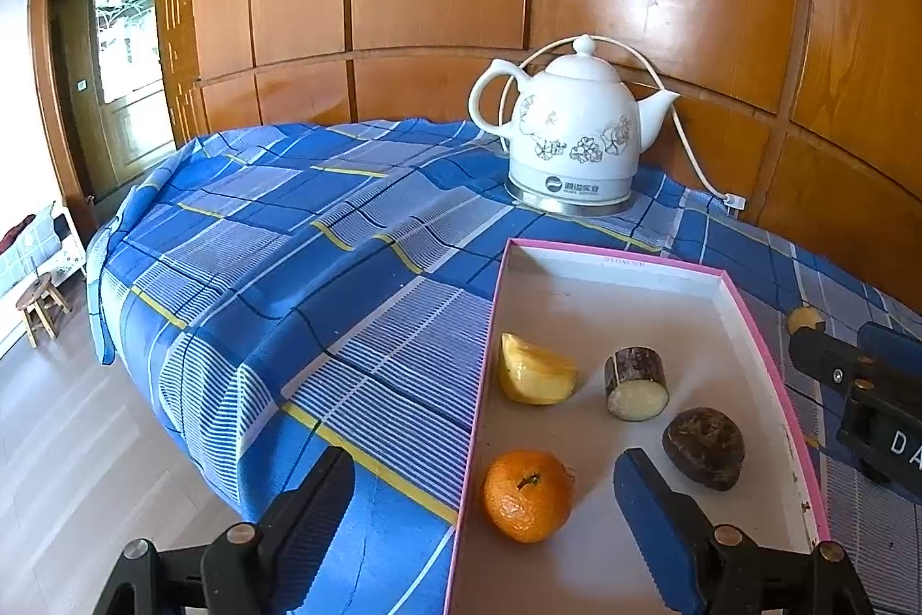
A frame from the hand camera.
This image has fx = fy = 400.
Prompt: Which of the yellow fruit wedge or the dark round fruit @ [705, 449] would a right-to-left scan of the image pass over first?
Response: the dark round fruit

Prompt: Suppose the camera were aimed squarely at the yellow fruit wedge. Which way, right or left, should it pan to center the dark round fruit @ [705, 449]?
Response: right

